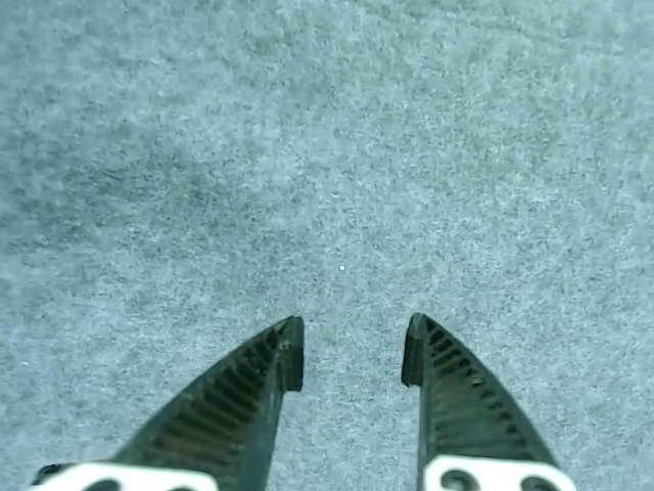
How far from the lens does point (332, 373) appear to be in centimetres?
22.8

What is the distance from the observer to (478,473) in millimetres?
75

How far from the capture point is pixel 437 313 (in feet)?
0.787

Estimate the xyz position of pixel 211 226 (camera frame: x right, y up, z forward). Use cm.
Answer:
(-5.8, 0.9, 20.9)

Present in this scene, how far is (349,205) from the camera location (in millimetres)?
224

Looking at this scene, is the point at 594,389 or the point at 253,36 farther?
the point at 594,389

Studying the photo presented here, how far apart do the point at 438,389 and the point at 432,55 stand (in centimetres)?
18.3

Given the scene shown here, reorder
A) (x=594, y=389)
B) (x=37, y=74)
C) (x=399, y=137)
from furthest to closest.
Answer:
1. (x=594, y=389)
2. (x=399, y=137)
3. (x=37, y=74)

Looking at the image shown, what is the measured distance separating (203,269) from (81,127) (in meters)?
0.077

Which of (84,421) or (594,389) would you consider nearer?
(84,421)

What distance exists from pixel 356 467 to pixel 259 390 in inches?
6.24

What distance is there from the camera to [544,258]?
25.4 centimetres

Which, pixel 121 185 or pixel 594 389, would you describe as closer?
pixel 121 185

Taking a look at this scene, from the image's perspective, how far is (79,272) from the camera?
196 millimetres

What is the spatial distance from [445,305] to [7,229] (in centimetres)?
20.1

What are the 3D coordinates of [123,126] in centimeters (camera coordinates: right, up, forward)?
(-9.2, 5.1, 19.7)

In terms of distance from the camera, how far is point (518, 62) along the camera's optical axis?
0.242 meters

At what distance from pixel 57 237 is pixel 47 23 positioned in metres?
0.087

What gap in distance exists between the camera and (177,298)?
0.679 ft

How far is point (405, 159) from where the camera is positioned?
9.05 inches

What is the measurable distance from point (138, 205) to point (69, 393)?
86 millimetres

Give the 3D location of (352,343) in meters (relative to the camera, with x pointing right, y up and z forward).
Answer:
(0.006, -0.048, 0.229)

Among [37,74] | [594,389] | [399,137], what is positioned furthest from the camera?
[594,389]
